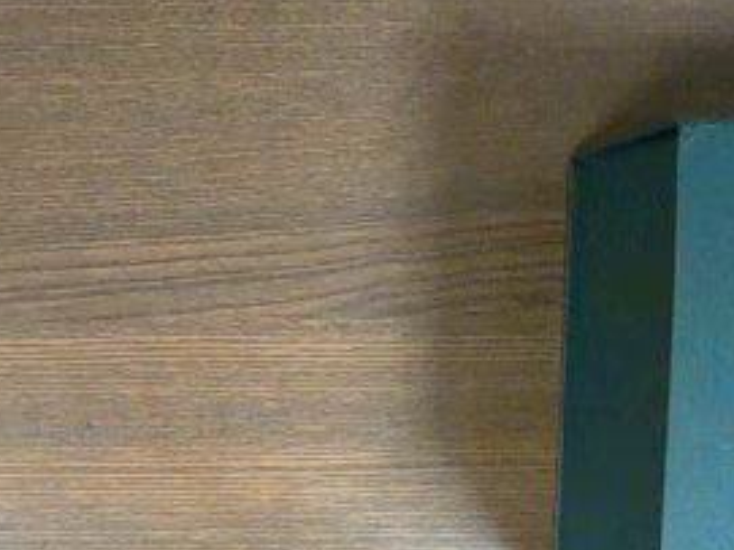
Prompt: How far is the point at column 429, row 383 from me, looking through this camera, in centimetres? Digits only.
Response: 36.6

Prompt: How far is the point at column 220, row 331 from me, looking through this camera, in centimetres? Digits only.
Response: 35.0

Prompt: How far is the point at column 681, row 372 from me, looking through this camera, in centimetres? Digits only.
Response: 29.5

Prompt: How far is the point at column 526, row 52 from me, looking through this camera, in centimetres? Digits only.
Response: 37.3

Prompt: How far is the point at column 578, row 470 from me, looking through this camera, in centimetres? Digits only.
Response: 35.8

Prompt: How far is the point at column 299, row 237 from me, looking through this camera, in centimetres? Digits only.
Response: 35.6

